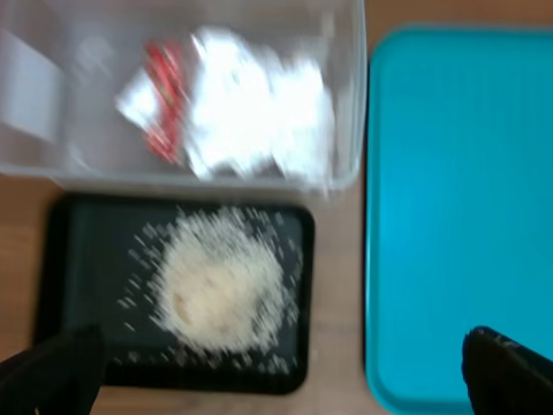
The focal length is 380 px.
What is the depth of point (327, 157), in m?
0.399
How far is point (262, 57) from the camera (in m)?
0.400
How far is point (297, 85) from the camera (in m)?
0.386
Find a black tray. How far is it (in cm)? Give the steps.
Pixel: (97, 223)
Edges: (40, 286), (309, 302)
Apparent span = √((309 - 40)² + (302 - 286)²) = 269 px
Physical span ≈ 28.7 cm
Depth = focal length · physical span / apparent span = 380 · 28.7 / 269 = 40.5 cm
